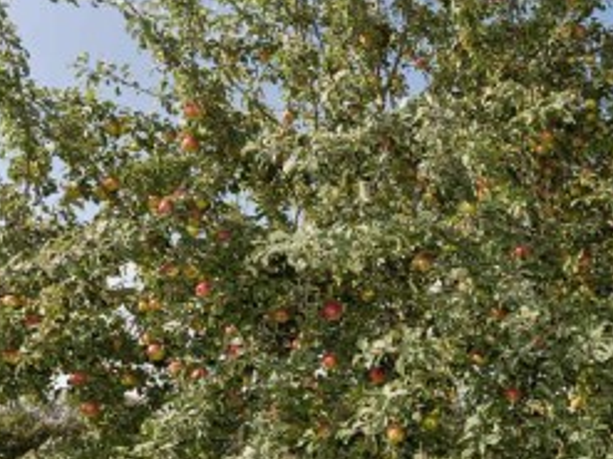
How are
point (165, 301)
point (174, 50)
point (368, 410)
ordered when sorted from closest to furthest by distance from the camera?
point (368, 410), point (165, 301), point (174, 50)

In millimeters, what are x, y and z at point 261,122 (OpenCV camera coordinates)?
(-377, -947, 8048)

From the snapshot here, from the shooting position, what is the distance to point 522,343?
532 cm

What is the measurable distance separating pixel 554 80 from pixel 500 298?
3.00 meters

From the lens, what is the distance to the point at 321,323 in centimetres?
666

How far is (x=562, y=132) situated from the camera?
7.18 m

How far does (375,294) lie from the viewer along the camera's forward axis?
6967 mm

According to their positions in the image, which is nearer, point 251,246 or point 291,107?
point 251,246

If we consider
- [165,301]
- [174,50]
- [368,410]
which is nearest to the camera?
[368,410]

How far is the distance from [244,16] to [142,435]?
3.91m

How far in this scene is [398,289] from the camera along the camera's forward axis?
6.96 metres

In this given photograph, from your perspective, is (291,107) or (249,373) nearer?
(249,373)

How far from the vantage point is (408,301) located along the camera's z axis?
6.94m

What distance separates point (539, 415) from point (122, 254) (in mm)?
3071

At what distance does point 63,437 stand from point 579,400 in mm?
4131

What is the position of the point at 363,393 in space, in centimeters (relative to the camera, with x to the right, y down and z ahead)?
(39, 108, 600)

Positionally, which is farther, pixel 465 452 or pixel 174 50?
pixel 174 50

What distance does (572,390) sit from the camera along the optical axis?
18.8ft

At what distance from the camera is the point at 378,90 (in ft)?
27.9

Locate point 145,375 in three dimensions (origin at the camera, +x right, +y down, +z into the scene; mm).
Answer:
(-1209, 1118, 7186)

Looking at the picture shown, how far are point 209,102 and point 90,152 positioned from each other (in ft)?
3.49

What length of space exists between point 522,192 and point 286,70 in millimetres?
2614

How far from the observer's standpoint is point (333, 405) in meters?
6.18
